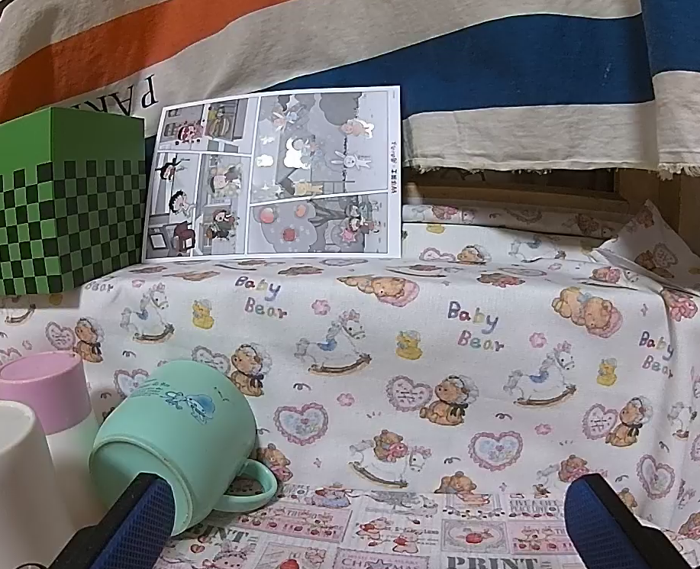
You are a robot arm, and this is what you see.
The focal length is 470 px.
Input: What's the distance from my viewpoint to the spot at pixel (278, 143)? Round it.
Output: 16in
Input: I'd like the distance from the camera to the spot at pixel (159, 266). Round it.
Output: 15in
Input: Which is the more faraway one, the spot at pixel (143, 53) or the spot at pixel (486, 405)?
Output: the spot at pixel (143, 53)
